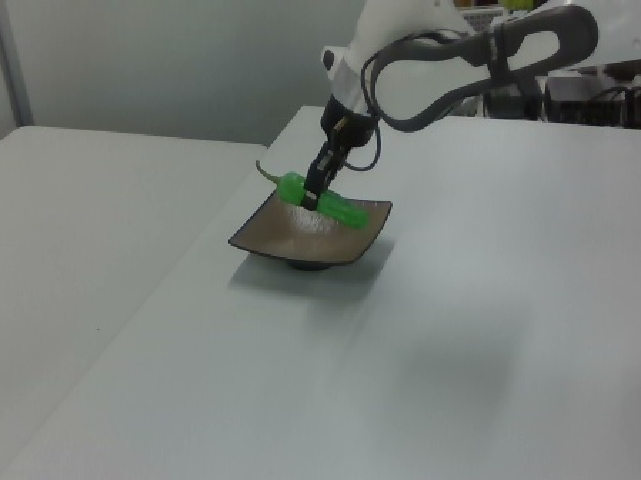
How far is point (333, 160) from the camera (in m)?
1.21
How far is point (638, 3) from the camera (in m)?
0.88
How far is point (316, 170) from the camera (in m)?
1.20
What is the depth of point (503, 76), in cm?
94.6
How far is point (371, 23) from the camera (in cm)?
107.6
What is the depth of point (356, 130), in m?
1.18
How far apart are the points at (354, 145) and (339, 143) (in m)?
0.02
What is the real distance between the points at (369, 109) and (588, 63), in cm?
30.0
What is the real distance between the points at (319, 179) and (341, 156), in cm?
4.8
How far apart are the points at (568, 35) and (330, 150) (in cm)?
38.0
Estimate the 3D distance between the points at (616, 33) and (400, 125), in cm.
24.9
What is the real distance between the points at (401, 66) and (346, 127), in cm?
19.1
